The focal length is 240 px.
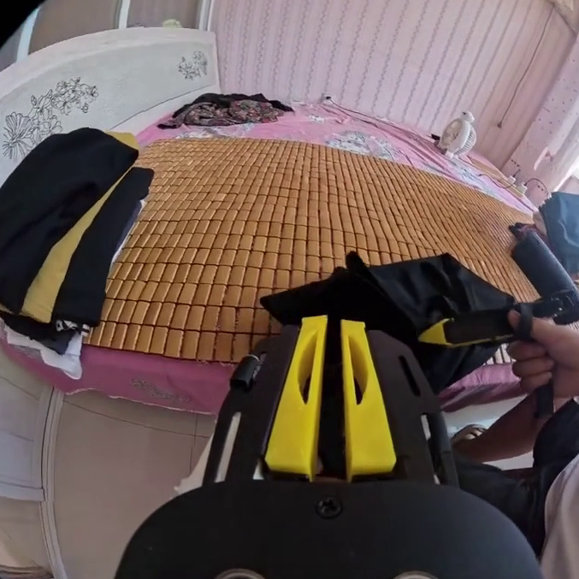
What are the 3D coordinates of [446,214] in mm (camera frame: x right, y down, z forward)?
(441, -233, 585)

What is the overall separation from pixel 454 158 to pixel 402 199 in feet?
2.951

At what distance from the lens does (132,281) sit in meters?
0.352

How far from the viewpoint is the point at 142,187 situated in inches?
14.30

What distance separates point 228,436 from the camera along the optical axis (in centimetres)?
6.6

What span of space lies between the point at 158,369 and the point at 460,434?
90.2 cm

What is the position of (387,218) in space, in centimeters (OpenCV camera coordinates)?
(22.1, -16.9, 51.5)

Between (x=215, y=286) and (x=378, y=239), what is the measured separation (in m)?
0.312

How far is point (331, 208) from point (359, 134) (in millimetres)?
777

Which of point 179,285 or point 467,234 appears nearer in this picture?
point 179,285

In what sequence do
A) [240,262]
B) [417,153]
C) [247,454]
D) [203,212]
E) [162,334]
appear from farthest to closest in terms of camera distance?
1. [417,153]
2. [203,212]
3. [240,262]
4. [162,334]
5. [247,454]

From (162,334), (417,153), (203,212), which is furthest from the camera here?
(417,153)

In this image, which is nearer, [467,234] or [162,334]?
[162,334]

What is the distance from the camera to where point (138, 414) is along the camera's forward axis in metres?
0.640

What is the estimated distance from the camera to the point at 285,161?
65.8 cm

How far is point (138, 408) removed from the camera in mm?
651

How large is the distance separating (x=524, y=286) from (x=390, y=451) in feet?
2.227

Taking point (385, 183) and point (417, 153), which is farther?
point (417, 153)

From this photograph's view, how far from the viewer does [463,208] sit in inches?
24.99

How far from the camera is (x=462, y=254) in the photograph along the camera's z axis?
1.523 ft

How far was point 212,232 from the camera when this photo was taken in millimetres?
426

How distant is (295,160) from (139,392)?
710mm

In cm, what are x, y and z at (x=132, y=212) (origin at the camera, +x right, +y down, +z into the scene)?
(-26.1, -12.9, 35.0)
